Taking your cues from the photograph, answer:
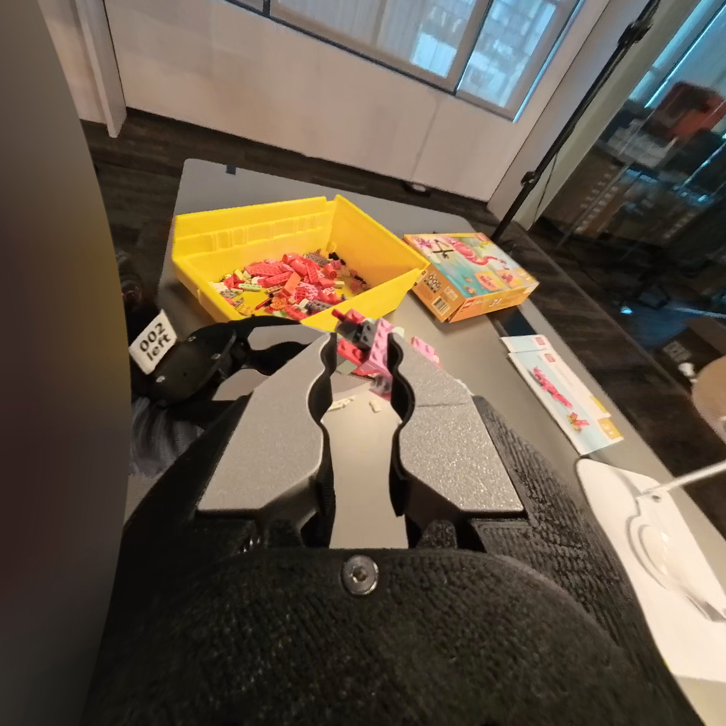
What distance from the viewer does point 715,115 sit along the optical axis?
264.2cm

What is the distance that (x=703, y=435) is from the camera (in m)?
1.92

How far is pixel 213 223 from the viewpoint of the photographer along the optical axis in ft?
1.29

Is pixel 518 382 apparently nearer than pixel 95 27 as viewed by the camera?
Yes

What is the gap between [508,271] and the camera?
2.129 ft

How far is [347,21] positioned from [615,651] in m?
3.23

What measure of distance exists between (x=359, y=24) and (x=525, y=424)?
305.0cm

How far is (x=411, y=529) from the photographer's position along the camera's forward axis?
1.036 feet

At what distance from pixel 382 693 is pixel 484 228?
11.520ft

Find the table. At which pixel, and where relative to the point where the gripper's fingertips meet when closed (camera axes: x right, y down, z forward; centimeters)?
[491,377], offset (21.7, 3.7, 36.0)

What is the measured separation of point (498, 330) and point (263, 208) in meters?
0.47

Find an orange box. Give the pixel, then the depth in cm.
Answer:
[471, 275], 57.8 cm

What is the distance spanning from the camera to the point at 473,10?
2.27 meters

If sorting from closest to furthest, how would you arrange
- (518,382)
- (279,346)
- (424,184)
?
1. (279,346)
2. (518,382)
3. (424,184)

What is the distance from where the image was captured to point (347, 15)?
6.962 feet

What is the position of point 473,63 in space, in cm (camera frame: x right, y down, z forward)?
(91.5, -247.0, 251.0)

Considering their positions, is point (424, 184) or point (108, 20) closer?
point (108, 20)

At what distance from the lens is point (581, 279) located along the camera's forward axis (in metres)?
3.00

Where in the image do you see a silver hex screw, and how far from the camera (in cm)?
[359,576], 5.3 cm

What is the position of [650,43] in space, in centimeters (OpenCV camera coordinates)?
(221.6, -246.4, 234.8)
